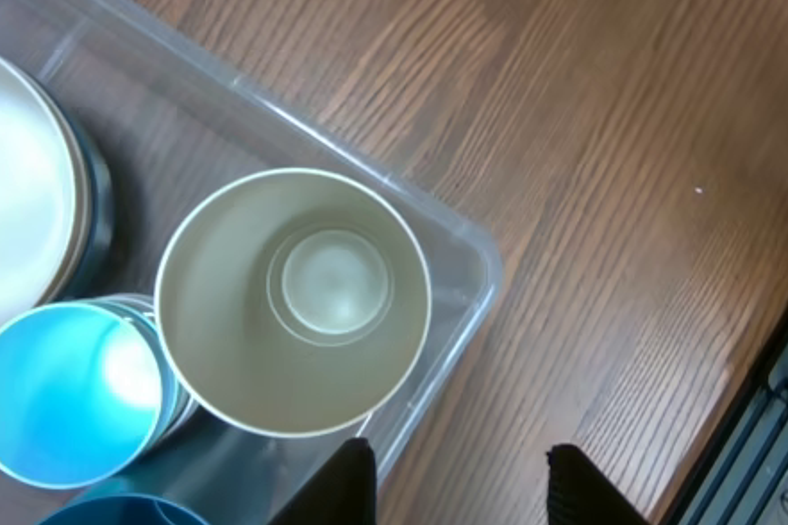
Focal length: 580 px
If this photo were printed on clear film and viewed from the front, would the light blue cup at <67, 402> be on the left or right of the beige paper cup at <293, 277>? Answer: left
If you ran np.flipud on the photo, which side would the container at <190, 129> appear on, left or right? Answer: left
In the camera's image, would moving the light blue cup at <67, 402> straight to the left head it toward the beige paper cup at <293, 277>? Answer: no
Taking x to grow rightward, would the offset dx = x_object - x_centre for the container at <190, 129> be positive or negative? Answer: negative
